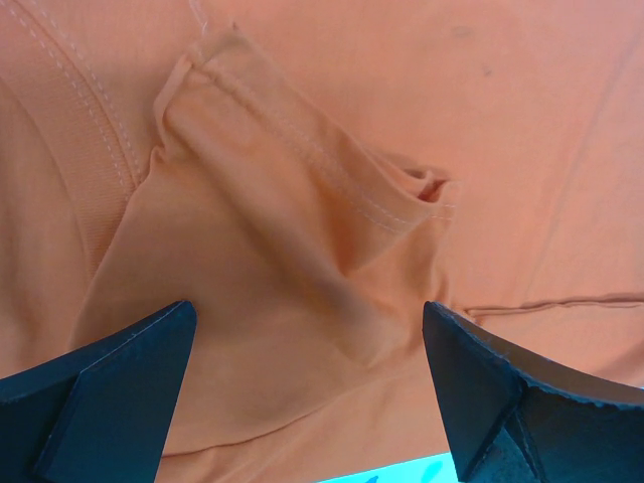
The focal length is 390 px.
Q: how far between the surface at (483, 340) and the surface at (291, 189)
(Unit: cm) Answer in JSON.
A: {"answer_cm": 9.4}
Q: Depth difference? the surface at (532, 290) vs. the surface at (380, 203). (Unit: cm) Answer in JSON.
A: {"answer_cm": 6.5}
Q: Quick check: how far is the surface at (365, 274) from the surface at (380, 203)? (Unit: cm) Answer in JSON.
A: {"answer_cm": 3.6}
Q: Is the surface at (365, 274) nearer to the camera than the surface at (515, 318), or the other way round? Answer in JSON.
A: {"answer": "surface at (365, 274)"}
